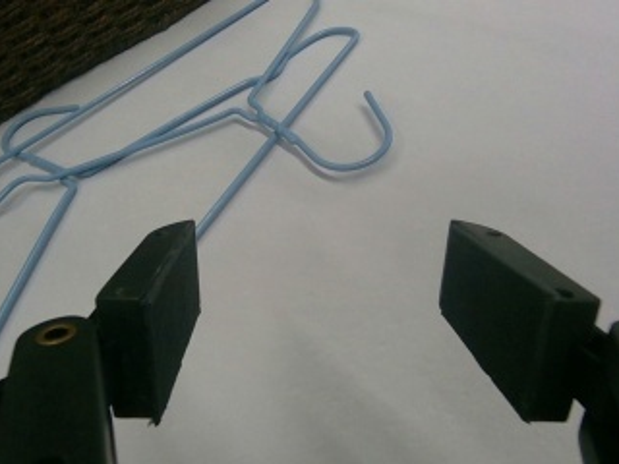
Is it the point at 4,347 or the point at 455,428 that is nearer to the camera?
the point at 455,428

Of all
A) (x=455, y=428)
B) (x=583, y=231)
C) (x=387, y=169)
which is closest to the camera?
(x=455, y=428)

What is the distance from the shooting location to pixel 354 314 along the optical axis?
19.0cm

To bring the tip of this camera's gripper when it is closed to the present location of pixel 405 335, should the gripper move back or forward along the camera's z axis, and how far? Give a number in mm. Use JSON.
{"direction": "forward", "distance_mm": 69}

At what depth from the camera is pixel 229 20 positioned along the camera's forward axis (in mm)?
342

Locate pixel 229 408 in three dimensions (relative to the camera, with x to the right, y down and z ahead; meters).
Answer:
(-0.034, 0.074, 0.173)

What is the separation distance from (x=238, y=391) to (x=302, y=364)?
0.029 meters

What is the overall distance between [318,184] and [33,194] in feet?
0.605

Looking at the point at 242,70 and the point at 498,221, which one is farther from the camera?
the point at 242,70

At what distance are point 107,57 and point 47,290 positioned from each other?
0.690 ft

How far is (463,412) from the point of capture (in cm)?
16.3

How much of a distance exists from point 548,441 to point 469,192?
4.52 inches

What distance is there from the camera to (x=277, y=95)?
28.2 centimetres

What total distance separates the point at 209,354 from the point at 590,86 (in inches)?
10.07

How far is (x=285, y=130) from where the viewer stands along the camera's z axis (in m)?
0.255

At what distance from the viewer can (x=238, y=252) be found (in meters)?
0.216

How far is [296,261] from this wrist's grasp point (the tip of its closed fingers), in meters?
0.097

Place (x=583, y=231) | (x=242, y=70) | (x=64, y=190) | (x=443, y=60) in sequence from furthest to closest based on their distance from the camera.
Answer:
1. (x=242, y=70)
2. (x=443, y=60)
3. (x=64, y=190)
4. (x=583, y=231)

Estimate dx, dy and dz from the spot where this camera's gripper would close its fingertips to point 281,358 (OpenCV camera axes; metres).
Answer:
(-0.014, 0.049, 0.070)

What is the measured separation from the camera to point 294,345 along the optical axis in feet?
0.607

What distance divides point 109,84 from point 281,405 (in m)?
0.276

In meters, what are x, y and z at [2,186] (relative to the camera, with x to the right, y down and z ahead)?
(-0.206, -0.031, 0.267)

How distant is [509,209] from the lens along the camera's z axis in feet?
0.690

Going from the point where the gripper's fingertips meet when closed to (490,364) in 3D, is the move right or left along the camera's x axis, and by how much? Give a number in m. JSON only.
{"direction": "right", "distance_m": 0.035}

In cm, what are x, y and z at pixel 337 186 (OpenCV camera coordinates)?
(1.5, -2.5, 23.2)

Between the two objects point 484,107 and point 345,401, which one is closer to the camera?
point 345,401

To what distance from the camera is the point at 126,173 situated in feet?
0.850
